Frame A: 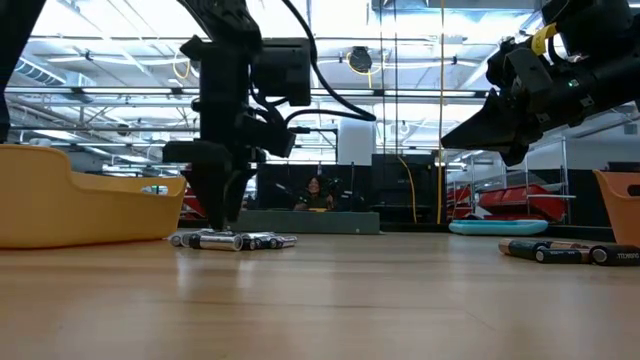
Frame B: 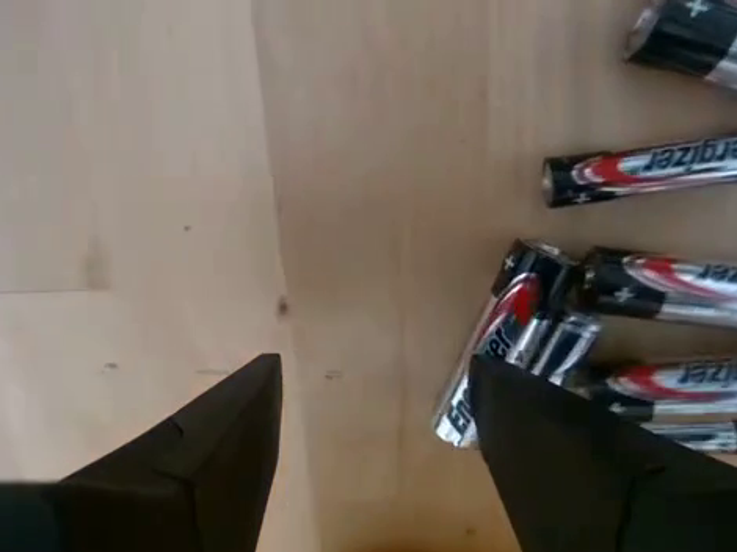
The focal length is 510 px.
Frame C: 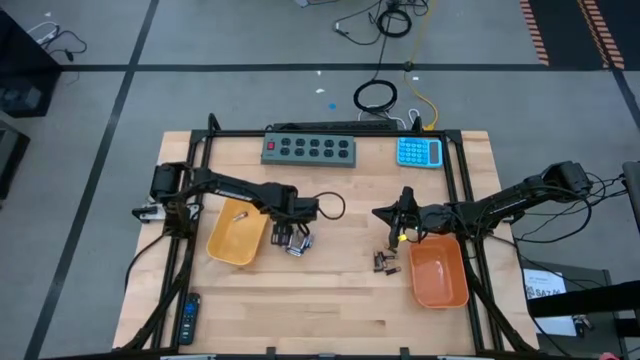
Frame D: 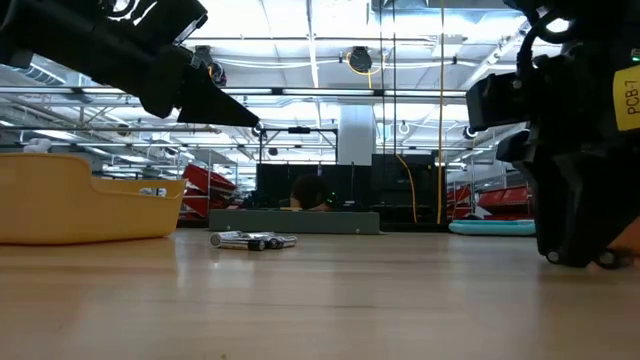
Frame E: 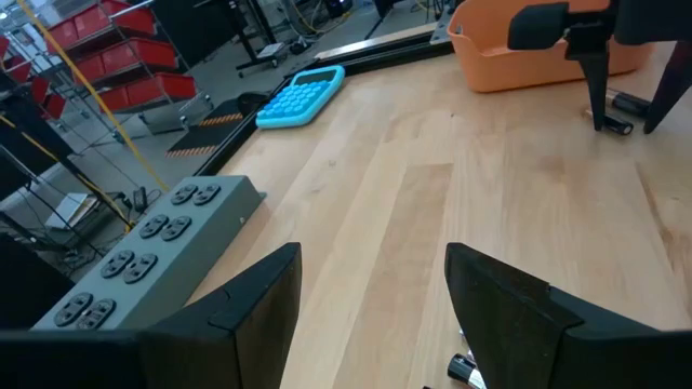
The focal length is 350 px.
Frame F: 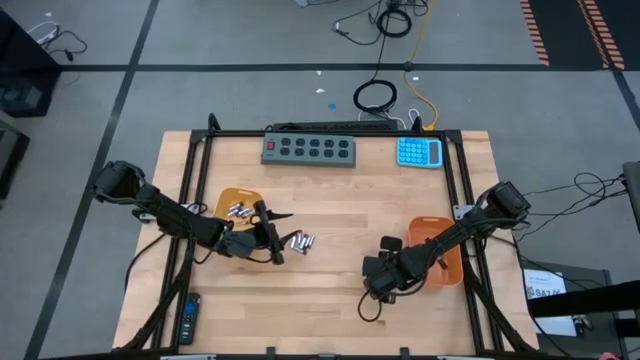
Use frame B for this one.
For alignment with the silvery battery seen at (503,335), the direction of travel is right.
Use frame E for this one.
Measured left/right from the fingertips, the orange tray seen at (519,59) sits 17.5 cm to the right.
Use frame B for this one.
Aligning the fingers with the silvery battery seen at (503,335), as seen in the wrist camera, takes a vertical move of 0.7 cm up.
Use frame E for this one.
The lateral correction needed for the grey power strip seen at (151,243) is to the left.
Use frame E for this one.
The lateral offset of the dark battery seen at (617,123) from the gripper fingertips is 21.7 cm to the right.
